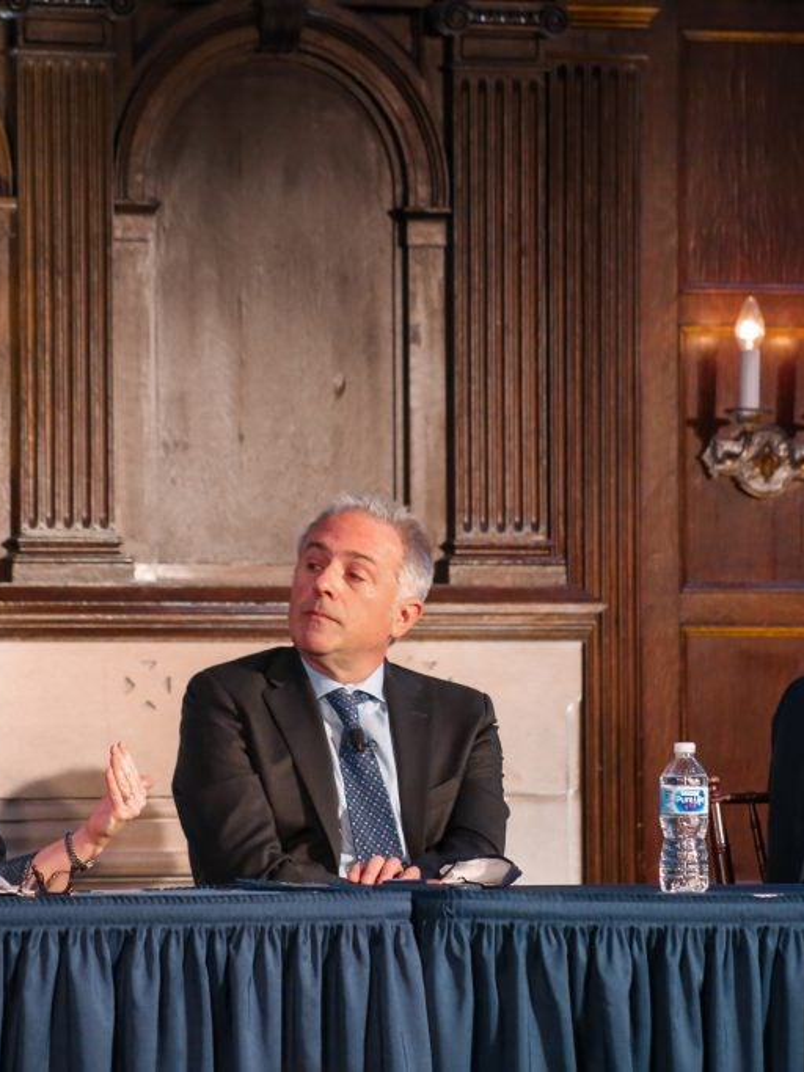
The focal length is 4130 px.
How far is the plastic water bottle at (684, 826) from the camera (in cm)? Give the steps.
Endpoints: (684, 741), (684, 893)
True size ≈ 26.7 cm
Apparent size = 893 - 741 = 152 px
Depth = focal length × true size / apparent size = 4130 × 26.7 / 152 = 725.5 cm
